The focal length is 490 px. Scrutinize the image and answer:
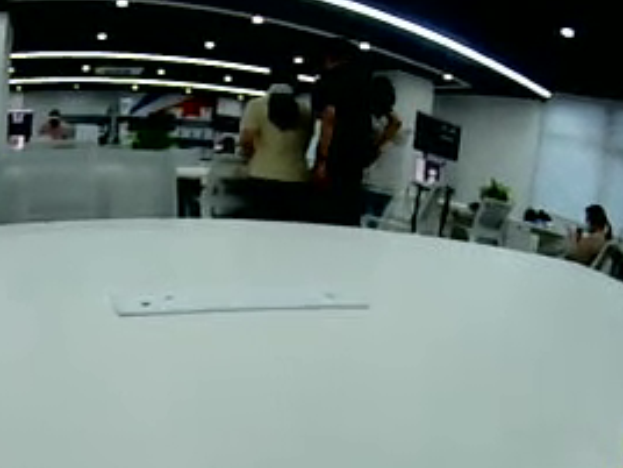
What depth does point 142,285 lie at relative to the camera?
0.56m

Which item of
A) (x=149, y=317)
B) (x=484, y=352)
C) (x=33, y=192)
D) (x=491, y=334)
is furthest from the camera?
(x=33, y=192)

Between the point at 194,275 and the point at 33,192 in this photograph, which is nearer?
the point at 194,275

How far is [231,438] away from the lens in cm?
27.3

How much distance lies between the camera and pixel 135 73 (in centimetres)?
623.0

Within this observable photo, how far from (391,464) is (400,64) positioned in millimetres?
8018

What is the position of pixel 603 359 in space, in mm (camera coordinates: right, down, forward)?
(399, 136, 570)

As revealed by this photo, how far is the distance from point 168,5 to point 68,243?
6028 millimetres

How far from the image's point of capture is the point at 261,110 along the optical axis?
10.779 feet

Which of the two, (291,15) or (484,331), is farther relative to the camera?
(291,15)

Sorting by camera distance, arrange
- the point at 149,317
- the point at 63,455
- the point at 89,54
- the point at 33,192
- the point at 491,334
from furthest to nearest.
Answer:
the point at 89,54 → the point at 33,192 → the point at 491,334 → the point at 149,317 → the point at 63,455

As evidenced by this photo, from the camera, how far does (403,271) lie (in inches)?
33.11

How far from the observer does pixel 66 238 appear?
0.78 metres

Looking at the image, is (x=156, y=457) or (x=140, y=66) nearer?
(x=156, y=457)

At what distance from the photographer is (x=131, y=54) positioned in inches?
244.17

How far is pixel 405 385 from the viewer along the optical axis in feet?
1.28

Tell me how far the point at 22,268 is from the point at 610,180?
6.91 meters

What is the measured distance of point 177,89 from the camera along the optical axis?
631.5 centimetres

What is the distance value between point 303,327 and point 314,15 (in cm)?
632.1

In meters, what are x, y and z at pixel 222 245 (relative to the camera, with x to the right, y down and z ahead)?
(-0.151, 0.018, 0.830)

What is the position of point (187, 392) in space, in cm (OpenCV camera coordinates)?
(-8.7, 10.9, 32.3)

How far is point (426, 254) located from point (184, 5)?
18.705 feet

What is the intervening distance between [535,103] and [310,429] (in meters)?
7.77
